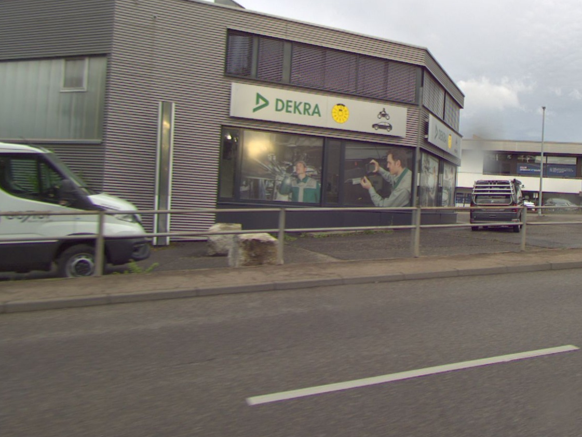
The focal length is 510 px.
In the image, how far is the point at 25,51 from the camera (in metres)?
16.6

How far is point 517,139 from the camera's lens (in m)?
45.5

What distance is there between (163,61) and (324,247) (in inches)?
287

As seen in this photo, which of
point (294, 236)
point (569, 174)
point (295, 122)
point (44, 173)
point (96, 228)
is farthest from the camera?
point (569, 174)

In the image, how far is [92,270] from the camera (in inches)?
295

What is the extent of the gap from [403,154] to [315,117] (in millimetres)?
3617

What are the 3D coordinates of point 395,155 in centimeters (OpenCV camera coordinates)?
(376, -215, 1791)

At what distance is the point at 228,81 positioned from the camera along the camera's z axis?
15.9m

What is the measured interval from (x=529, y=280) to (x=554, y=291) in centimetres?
65

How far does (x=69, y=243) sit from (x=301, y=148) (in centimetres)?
947

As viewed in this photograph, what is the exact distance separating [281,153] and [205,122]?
252 cm

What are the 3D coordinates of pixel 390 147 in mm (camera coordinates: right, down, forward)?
(3550, -2436, 17878)

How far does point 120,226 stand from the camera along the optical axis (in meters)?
8.87

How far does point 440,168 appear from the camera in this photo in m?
22.1

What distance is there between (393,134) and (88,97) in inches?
379

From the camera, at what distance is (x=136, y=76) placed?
15.2m

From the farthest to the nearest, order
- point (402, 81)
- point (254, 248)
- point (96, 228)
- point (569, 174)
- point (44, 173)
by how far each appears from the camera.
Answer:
point (569, 174), point (402, 81), point (254, 248), point (44, 173), point (96, 228)

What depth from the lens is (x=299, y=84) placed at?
16.6 meters

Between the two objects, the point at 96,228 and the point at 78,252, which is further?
the point at 78,252

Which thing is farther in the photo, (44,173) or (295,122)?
(295,122)

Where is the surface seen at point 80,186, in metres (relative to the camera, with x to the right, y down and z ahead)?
(-3.33, -0.51, 8.79)

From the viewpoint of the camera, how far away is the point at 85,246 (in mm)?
8628

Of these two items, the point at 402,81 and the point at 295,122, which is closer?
the point at 295,122
